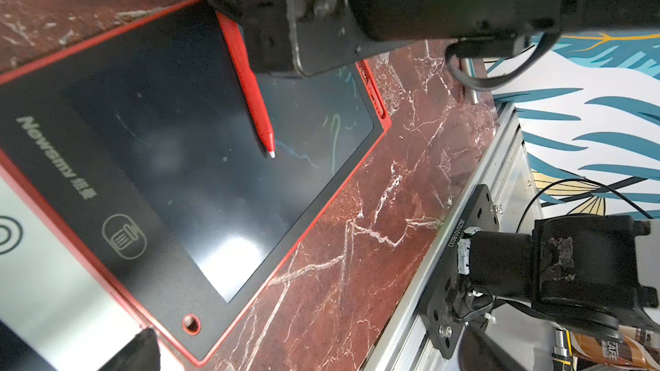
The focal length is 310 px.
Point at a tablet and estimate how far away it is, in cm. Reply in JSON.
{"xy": [116, 125], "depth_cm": 13.8}
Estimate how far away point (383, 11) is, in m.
0.093
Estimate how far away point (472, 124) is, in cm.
41.4
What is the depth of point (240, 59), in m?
0.178
